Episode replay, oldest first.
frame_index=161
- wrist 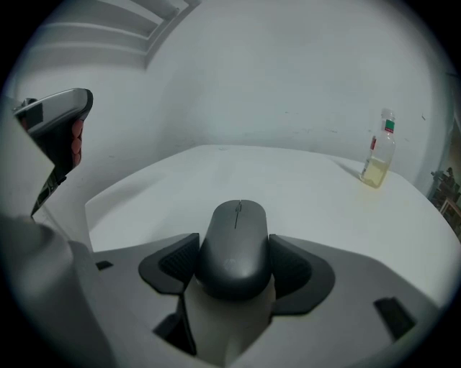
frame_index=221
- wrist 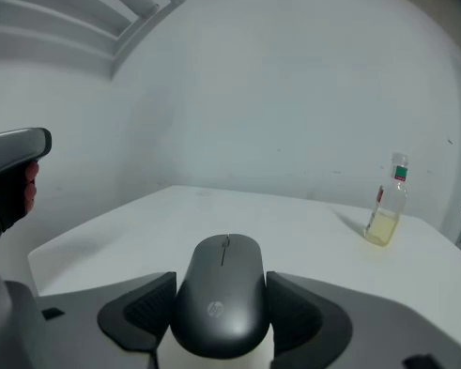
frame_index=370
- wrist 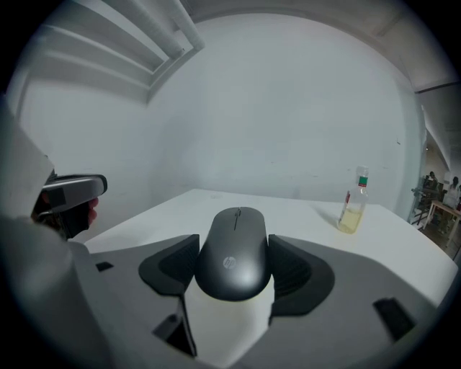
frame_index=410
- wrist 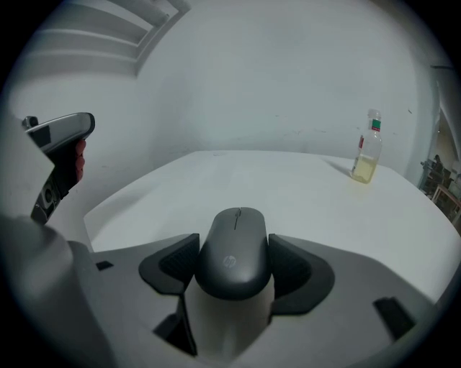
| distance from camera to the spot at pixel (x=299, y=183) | 23 cm. |
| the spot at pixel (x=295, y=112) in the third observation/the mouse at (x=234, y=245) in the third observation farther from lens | The spot at pixel (x=295, y=112) in the third observation. |
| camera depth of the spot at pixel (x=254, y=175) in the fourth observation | 29 cm. |
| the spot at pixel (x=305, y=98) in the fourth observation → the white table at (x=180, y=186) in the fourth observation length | 68 cm. |
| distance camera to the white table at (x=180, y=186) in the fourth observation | 27 cm. |
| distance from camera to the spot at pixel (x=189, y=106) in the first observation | 58 cm. |
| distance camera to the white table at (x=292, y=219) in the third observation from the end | 35 cm. |
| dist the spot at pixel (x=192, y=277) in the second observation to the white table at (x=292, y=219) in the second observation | 33 cm. |
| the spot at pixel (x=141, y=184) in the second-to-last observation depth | 75 cm. |
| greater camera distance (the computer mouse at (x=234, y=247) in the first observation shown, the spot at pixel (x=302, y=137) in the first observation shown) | The spot at pixel (x=302, y=137) in the first observation shown. |
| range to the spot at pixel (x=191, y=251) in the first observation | 7 cm. |
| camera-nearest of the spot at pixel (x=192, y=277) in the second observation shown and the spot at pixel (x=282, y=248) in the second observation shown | The spot at pixel (x=192, y=277) in the second observation shown. |
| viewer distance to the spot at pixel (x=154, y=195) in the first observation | 20 cm. |
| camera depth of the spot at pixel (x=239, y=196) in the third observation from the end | 51 cm. |
